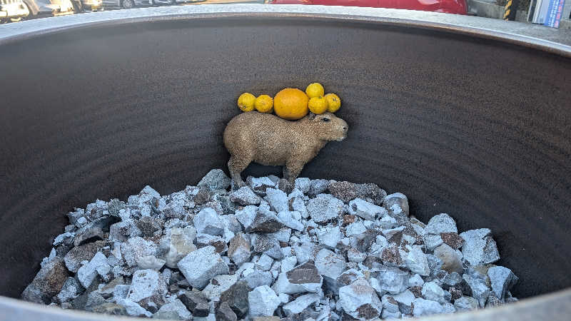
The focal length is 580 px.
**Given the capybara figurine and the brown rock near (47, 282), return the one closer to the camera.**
The brown rock is closer to the camera.

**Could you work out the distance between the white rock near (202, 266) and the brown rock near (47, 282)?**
Best guess: 20.9 centimeters.

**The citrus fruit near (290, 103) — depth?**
Looks like 93.4 centimeters.

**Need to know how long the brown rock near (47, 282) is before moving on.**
Best guess, 6.8 centimeters.

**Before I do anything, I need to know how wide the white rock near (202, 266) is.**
Roughly 5.5 centimeters.

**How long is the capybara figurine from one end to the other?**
Looks like 19.8 centimeters.

